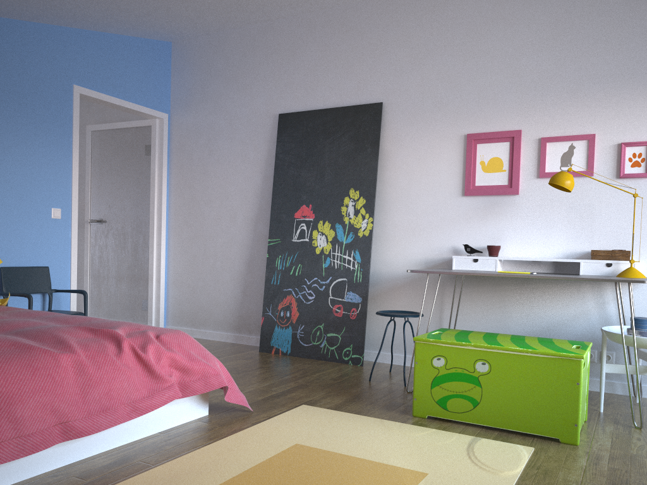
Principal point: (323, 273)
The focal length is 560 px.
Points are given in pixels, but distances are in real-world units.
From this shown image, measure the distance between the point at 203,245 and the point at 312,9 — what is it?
2.25 m

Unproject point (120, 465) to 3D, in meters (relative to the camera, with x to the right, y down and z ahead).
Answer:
(-0.78, 0.74, 2.16)

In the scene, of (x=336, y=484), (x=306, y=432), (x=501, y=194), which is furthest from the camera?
(x=501, y=194)

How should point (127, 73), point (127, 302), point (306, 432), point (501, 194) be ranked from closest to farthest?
point (306, 432), point (501, 194), point (127, 73), point (127, 302)

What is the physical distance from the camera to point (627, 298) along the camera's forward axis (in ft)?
11.6

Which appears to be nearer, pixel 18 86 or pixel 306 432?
pixel 306 432

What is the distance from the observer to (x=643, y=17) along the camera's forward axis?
3466 mm

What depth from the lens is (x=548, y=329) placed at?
3.77 meters

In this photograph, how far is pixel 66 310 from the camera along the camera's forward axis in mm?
4519

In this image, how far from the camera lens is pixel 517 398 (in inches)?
105

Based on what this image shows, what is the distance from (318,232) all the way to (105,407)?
2566 mm

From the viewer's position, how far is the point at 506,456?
2.37m

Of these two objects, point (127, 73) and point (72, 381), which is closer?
point (72, 381)

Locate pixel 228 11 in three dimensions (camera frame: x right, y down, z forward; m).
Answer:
(-0.74, -2.04, 4.34)

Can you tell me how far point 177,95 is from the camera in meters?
5.37

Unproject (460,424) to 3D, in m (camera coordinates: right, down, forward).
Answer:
(0.69, 0.76, 2.81)

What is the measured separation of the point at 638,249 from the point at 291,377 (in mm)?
2358

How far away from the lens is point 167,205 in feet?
17.8

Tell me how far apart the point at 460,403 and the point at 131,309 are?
12.4ft

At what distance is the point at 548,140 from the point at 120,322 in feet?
9.54

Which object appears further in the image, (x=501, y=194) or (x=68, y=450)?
(x=501, y=194)

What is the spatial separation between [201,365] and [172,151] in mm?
3340

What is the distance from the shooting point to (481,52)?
13.0ft
